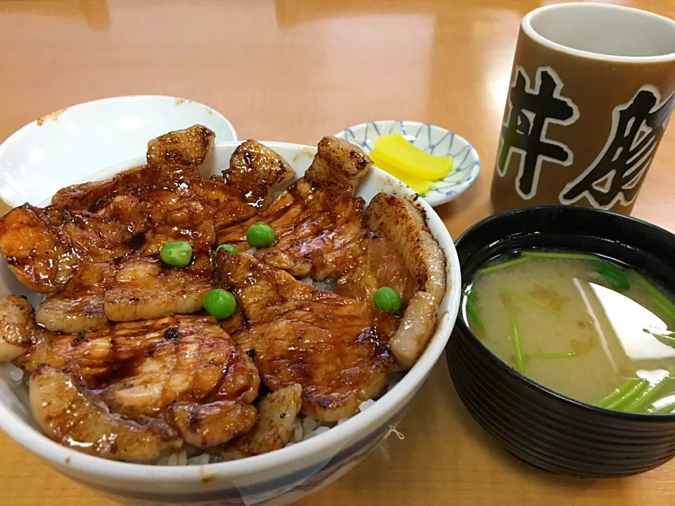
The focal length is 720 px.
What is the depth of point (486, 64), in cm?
57.2
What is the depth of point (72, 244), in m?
0.299
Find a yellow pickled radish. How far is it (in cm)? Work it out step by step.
Position in the image: (410, 158)
Edges: (373, 143), (448, 172)
Size in the image = sqrt((448 - 373)**2 + (172 - 143)**2) = 80 px
Real size ~ 4.9 cm
Depth = focal length * real size / size in the image = 720 * 4.9 / 80 = 44.1 cm
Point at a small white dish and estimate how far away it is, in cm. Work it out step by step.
Position in the image: (429, 146)
Edges: (351, 126), (477, 176)
Size in the image = sqrt((477 - 351)**2 + (176 - 126)**2) = 136 px
Real size ~ 8.7 cm
Depth = focal length * real size / size in the image = 720 * 8.7 / 136 = 46.1 cm
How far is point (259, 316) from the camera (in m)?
0.286
